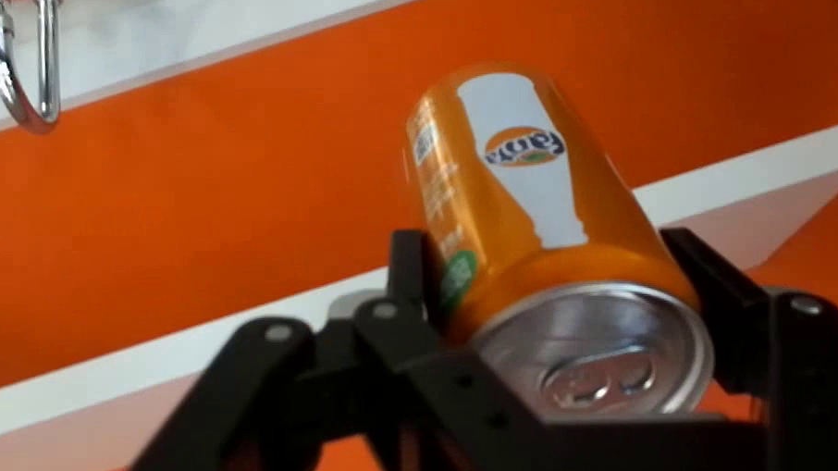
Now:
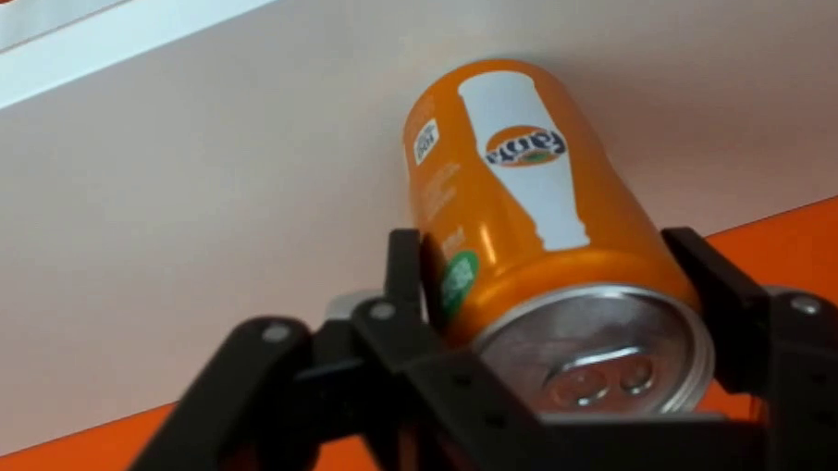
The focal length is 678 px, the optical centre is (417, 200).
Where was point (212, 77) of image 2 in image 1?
hidden
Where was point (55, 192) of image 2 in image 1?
hidden
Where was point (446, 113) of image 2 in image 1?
moved
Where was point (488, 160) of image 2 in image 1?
moved
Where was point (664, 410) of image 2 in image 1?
moved
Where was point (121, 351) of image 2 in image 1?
hidden
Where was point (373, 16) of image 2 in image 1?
hidden
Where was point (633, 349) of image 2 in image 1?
moved
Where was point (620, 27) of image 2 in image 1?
hidden
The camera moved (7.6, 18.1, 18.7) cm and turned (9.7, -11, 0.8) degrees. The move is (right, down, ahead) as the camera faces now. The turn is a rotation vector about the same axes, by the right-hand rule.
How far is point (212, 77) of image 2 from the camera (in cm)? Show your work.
Same point in image 1: hidden, so can't triangulate
Depth by eye ≈ 18.9 cm
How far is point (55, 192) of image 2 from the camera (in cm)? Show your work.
Same point in image 1: hidden, so can't triangulate
Depth by eye ≈ 21.2 cm
